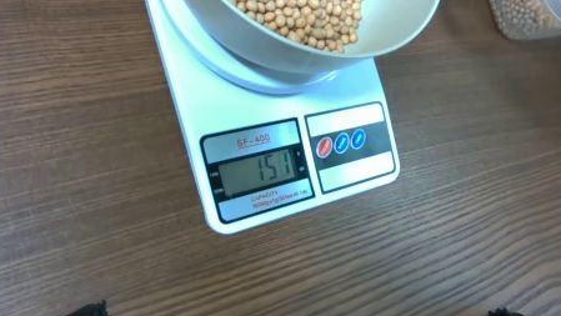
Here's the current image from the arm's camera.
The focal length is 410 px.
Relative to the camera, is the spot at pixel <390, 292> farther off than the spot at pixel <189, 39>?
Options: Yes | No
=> Yes
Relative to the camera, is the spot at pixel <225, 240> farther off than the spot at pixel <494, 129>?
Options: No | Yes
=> No
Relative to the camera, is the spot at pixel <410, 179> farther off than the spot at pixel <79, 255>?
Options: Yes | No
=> Yes
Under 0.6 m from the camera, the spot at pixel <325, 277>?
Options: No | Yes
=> Yes
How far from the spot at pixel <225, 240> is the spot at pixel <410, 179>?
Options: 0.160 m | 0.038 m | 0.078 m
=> 0.160 m
